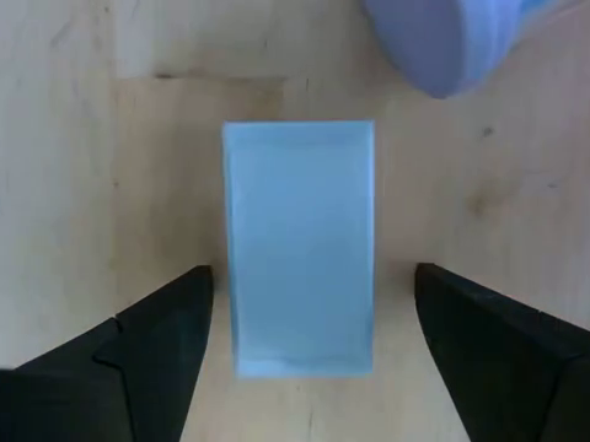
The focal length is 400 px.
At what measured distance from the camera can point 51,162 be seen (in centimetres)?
10.6

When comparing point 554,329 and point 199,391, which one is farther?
point 199,391

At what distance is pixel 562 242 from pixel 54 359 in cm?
12.3

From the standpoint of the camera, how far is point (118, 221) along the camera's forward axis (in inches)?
4.28

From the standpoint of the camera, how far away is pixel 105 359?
0.199ft

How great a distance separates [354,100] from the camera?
104 mm

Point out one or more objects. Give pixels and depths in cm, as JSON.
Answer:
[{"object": "lavender round cap", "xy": [446, 38], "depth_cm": 7.2}]

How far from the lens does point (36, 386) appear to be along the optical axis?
0.041 m

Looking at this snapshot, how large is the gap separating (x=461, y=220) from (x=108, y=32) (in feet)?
0.345

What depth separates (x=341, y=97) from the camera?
10.4 centimetres

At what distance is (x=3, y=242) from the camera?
0.109 meters

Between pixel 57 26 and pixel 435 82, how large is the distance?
94mm

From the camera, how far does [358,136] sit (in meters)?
0.089

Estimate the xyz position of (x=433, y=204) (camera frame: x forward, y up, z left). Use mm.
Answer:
(109, 5, -37)

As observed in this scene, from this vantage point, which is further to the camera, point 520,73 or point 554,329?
point 520,73

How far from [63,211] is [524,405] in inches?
4.51

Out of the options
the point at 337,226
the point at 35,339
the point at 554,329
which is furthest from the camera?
the point at 35,339

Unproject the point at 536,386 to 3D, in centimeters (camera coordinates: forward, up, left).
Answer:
(6.4, -2.6, -3.8)
